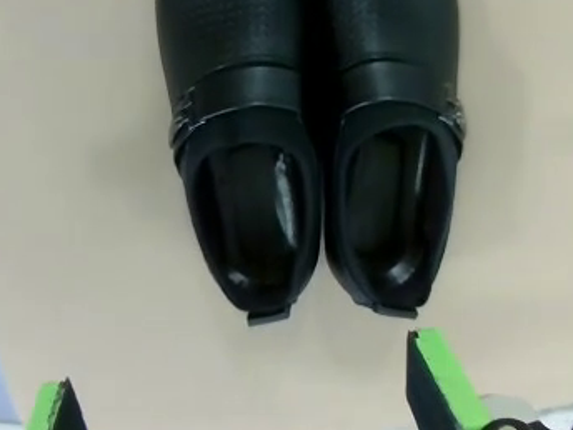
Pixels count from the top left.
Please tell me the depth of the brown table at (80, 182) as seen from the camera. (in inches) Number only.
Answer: 15
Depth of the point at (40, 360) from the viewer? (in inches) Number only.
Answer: 18
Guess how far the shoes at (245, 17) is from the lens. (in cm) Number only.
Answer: 29
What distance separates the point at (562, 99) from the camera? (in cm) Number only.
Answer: 38
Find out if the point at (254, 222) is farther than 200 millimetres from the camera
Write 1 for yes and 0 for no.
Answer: 1
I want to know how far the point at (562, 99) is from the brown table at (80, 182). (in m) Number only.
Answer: 0.33
